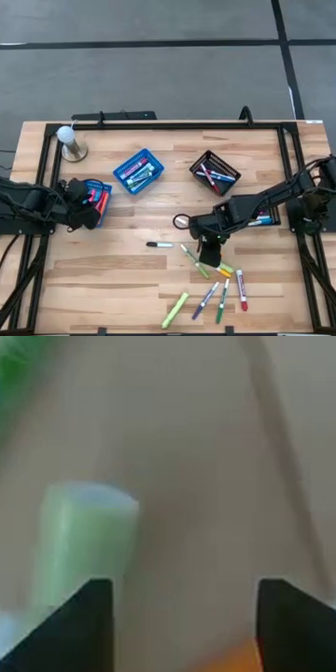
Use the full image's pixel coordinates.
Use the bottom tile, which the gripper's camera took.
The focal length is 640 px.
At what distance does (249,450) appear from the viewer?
0.405 ft

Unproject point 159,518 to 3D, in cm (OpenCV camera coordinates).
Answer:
(-0.2, 0.3, 13.0)

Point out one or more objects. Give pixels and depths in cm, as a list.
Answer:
- pale green highlighter stub [83, 544]: 12.5 cm

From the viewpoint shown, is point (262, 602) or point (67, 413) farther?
point (67, 413)

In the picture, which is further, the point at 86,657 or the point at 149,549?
the point at 149,549

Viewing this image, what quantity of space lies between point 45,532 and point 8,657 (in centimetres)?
6.0

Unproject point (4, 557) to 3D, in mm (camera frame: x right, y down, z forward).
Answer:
(-37, 12, 139)

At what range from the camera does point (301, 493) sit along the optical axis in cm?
12.3

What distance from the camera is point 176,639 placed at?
134mm

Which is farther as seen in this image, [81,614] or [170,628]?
[170,628]

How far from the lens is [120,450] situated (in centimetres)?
12.9

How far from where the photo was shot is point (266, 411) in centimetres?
12.1

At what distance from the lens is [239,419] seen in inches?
4.82

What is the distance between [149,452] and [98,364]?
20mm

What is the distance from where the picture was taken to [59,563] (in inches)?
4.92

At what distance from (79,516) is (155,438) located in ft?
0.071

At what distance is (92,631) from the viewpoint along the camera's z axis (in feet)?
0.272
